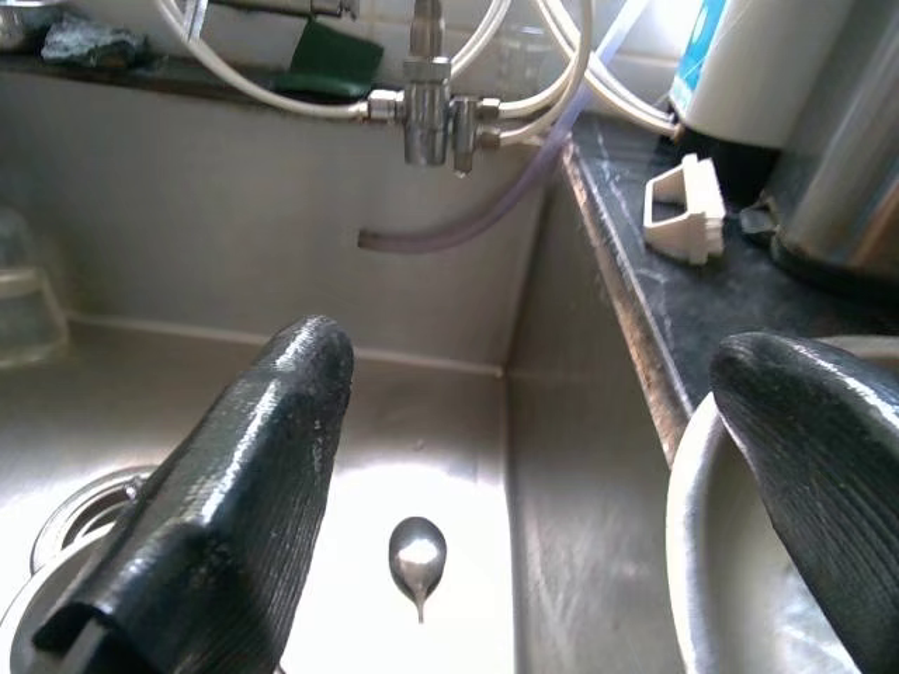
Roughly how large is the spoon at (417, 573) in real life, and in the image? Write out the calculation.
Actual size ≈ 6.7 cm
Endpoints: (417, 517), (417, 614)
Size in the image = 614 - 517 = 97 px
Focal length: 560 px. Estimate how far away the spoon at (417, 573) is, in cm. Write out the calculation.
Distance = focal length * actual size / size in the image = 560 * 6.7 / 97 = 38.7 cm
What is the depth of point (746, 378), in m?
0.091
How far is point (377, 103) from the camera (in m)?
0.293
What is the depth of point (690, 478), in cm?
11.0
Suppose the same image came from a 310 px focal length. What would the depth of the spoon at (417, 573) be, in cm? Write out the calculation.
Distance = focal length * actual size / size in the image = 310 * 6.7 / 97 = 21.4 cm
